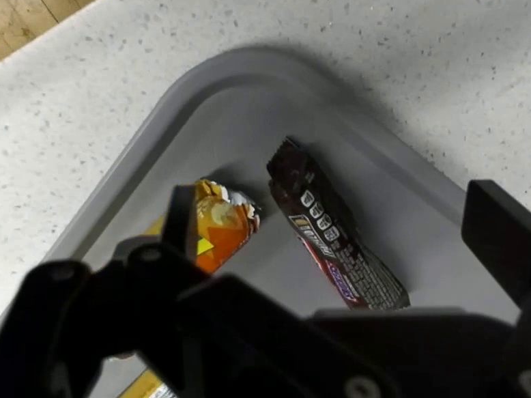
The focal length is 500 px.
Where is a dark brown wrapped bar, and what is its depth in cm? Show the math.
Position in the image: (335, 240)
Edges: (307, 248), (352, 217)
Apparent size = √((352 - 307)² + (248 - 217)²) = 55 px
True size ≈ 3.1 cm
Distance from the camera = focal length · true size / apparent size = 500 · 3.1 / 55 = 28.2 cm
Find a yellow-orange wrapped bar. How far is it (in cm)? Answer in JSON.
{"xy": [223, 224], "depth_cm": 26.8}
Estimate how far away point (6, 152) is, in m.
0.268
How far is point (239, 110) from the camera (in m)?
0.272
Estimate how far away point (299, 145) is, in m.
0.283
